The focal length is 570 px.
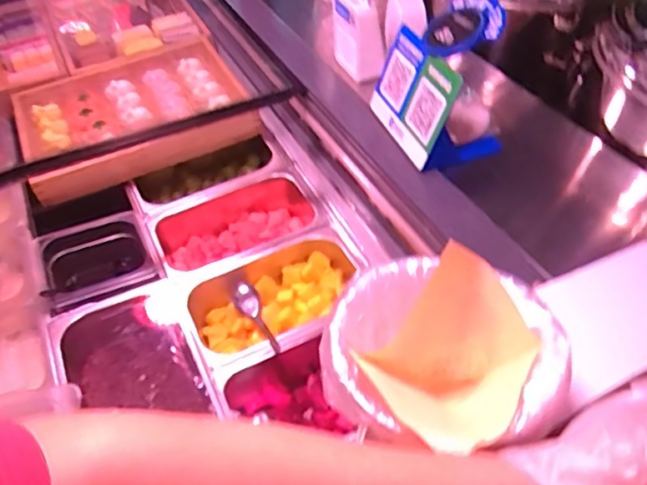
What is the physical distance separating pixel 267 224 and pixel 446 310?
596 mm

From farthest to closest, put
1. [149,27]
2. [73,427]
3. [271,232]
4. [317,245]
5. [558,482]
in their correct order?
[149,27] > [271,232] > [317,245] > [558,482] > [73,427]

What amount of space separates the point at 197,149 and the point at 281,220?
194 millimetres

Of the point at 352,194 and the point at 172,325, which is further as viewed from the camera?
the point at 352,194

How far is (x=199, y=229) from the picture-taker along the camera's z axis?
98.2 centimetres

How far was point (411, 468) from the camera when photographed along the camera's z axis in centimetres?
29.7

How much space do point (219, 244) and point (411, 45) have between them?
0.438 m

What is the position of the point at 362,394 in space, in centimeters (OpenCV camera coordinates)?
(2.6, 10.5, 39.1)

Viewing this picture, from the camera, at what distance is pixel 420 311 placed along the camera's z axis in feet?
1.367

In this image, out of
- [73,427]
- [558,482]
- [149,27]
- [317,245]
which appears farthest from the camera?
[149,27]

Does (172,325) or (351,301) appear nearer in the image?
(351,301)

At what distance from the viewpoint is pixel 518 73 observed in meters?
1.053

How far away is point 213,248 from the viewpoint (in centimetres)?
95.8

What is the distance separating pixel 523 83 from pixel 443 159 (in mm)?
408

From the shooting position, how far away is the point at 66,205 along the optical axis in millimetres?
1213

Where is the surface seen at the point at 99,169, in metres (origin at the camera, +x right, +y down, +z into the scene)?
(-0.365, -0.117, 0.924)

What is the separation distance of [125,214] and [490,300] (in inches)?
26.33

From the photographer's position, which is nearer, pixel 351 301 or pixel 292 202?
pixel 351 301

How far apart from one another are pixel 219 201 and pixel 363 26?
360 millimetres

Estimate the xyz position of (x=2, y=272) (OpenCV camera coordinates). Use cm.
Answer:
(-51.0, 4.9, 89.0)

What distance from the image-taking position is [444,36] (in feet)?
2.355

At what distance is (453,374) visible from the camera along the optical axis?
472 millimetres

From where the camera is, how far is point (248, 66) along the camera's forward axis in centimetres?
137.6
